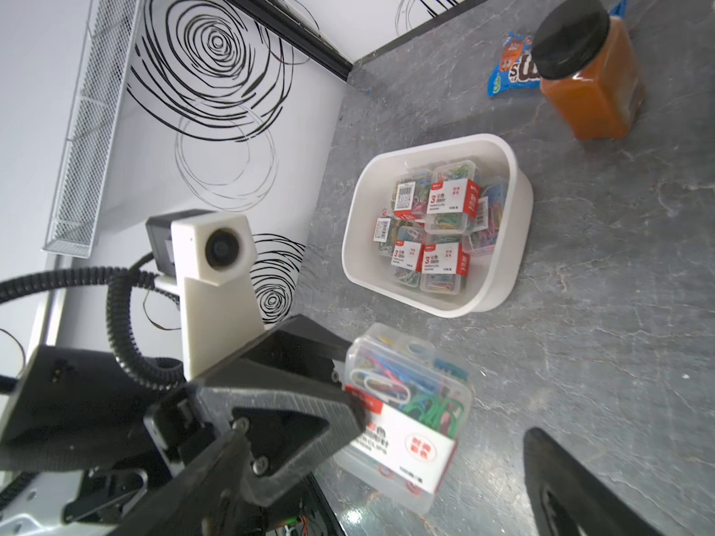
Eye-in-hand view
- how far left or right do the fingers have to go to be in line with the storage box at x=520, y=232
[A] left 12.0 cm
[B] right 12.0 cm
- [B] right 12.0 cm
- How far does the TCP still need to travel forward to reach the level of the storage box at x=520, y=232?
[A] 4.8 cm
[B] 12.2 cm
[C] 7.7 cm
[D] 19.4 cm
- [D] 19.4 cm
